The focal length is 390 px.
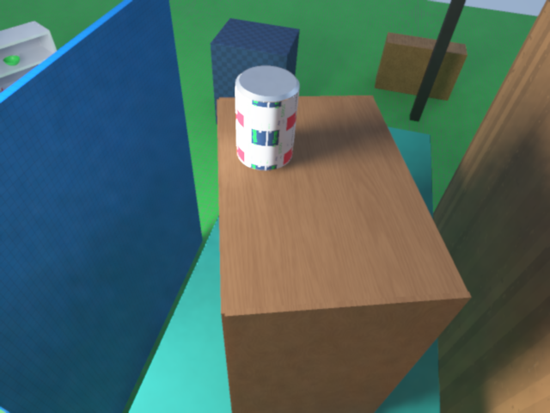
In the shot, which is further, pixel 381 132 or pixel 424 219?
pixel 381 132

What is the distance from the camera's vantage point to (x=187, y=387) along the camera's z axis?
0.741m

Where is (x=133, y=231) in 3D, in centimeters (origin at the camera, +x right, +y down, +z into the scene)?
(-46.7, 8.4, 130.3)

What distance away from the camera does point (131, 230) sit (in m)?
1.282

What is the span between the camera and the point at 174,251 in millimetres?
1726

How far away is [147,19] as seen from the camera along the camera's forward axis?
3.640ft

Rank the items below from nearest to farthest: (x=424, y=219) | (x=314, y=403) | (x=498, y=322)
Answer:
(x=424, y=219), (x=314, y=403), (x=498, y=322)

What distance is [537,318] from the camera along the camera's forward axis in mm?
728

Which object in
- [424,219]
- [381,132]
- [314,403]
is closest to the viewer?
[424,219]

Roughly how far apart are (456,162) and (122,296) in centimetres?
226.3

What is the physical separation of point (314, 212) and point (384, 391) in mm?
345

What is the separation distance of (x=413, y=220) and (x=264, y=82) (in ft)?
0.779

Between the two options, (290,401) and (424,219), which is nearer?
(424,219)

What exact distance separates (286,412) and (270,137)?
1.497ft

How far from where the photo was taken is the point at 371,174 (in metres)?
0.517

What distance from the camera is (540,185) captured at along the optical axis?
81.5 cm

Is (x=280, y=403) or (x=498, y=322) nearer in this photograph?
(x=280, y=403)

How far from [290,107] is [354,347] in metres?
0.289

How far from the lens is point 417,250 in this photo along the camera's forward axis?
43.7 centimetres

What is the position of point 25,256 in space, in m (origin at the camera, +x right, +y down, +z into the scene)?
(-0.531, 0.107, 0.839)

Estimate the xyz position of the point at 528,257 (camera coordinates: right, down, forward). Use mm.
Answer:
(517, 104, 805)

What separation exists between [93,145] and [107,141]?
0.063 metres

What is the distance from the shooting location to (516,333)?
31.04 inches
